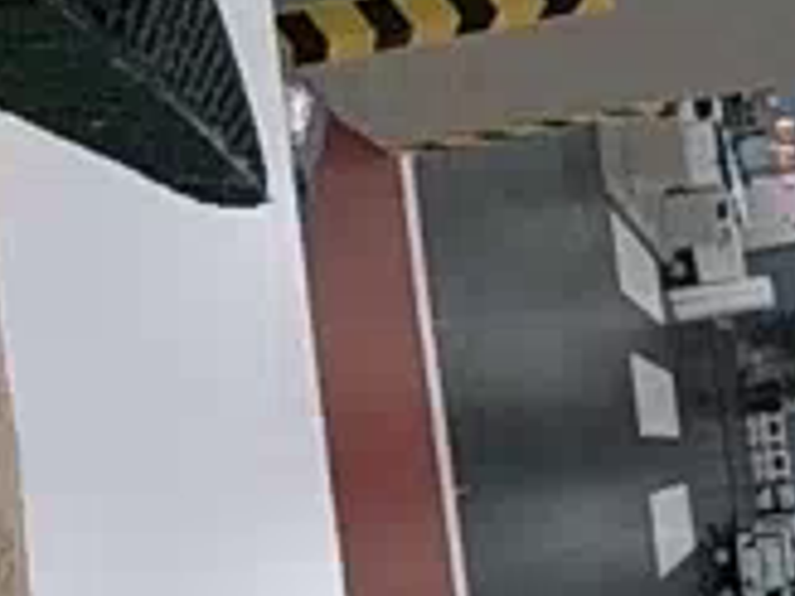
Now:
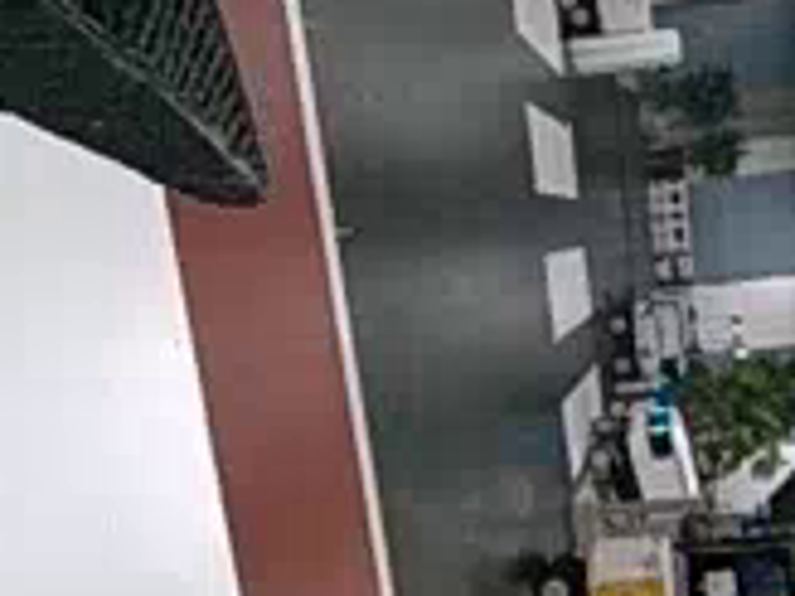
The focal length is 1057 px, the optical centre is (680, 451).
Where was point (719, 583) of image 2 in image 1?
out of view
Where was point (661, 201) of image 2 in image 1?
[760, 432]
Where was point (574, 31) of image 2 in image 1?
[673, 283]
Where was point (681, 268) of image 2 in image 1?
[782, 498]
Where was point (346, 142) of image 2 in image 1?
[465, 404]
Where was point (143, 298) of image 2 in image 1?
out of view
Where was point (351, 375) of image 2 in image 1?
out of view
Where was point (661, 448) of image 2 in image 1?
out of view
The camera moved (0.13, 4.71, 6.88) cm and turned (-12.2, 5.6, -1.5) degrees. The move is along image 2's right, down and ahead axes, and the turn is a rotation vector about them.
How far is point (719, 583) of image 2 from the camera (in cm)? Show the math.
In image 1: out of view, so can't triangulate
Depth by eye ≈ 1349.0 cm
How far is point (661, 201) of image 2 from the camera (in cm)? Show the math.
In image 1: (760, 432)
Lens distortion: small
Corrected for the turn = (760, 432) rotated by (12.2, -5.6, 1.5) degrees = (660, 204)
Shift in y = 204 − 201 = 3 px, too small to triangulate
Depth by eye ≈ 1399.3 cm
